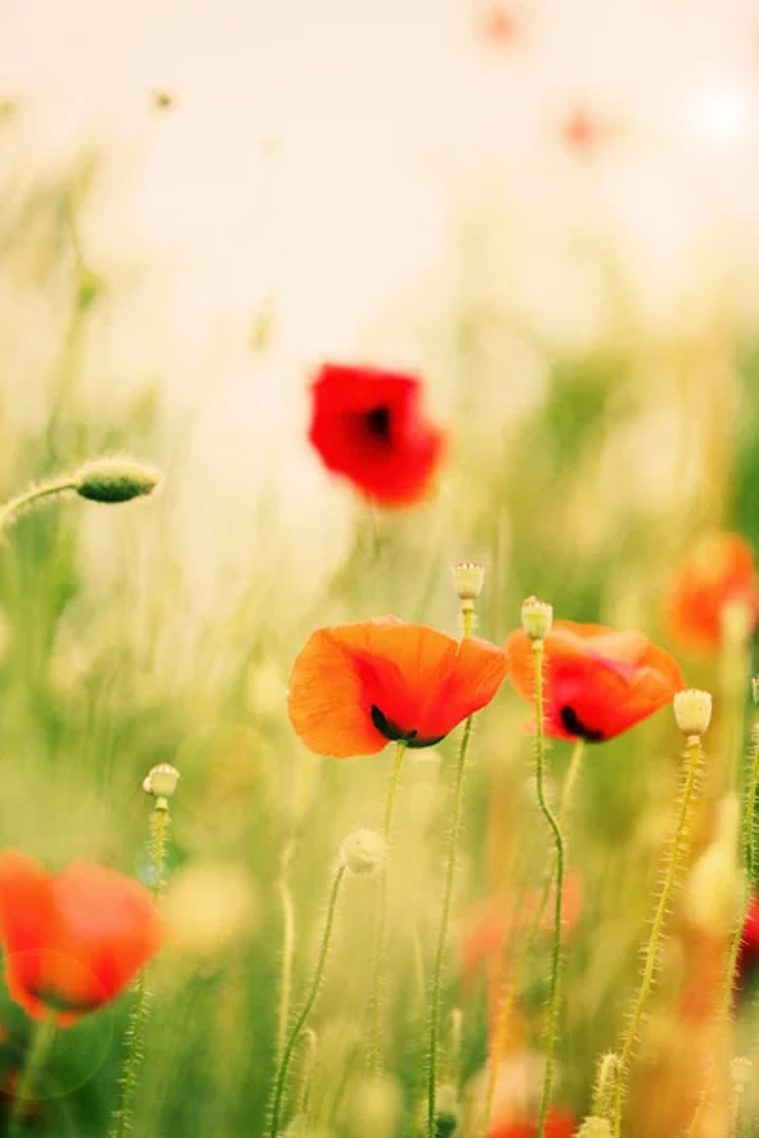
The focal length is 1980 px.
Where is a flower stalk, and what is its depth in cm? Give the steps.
Location: (674, 858)
Opposite edges: (617, 1135), (701, 695)
Span in the image = √((701 - 617)² + (1135 - 695)²) = 448 px
True span ≈ 13.2 cm
Distance from the camera = focal length · true span / span in the image = 1980 · 13.2 / 448 = 58.3 cm
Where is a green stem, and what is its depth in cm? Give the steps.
Location: (443, 930)
Opposite edges: (427, 1131), (465, 623)
Span in the image = √((465 - 427)² + (1131 - 623)²) = 509 px
True span ≈ 14.8 cm
Distance from the camera = focal length · true span / span in the image = 1980 · 14.8 / 509 = 57.6 cm
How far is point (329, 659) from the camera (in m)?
0.61
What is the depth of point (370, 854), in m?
0.57
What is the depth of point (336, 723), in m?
0.62
